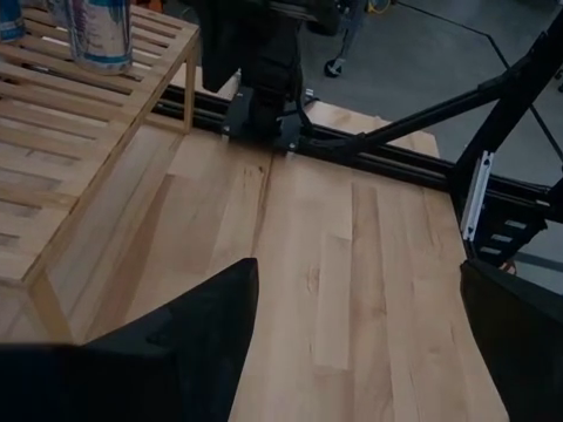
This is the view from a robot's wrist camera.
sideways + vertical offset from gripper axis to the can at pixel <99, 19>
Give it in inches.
Move 8.9 in left and 4.2 in up.
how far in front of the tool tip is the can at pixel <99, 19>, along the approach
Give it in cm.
The can at pixel <99, 19> is 28.5 cm ahead.
